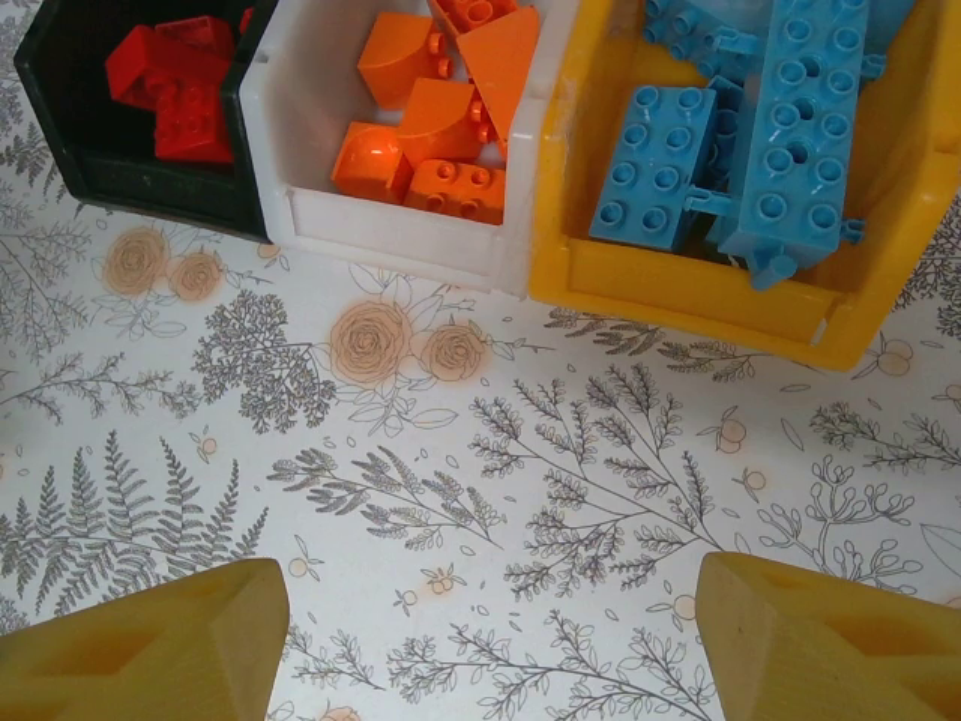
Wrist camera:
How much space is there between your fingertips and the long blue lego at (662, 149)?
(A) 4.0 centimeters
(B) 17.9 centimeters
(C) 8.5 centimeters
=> B
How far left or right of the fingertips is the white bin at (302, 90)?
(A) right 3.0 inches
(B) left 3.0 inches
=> B
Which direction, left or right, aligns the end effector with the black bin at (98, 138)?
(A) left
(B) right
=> A
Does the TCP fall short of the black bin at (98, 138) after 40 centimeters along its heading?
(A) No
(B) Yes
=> A
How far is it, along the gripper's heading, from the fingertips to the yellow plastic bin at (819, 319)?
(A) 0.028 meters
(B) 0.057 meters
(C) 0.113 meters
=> C
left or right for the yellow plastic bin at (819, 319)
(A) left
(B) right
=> B
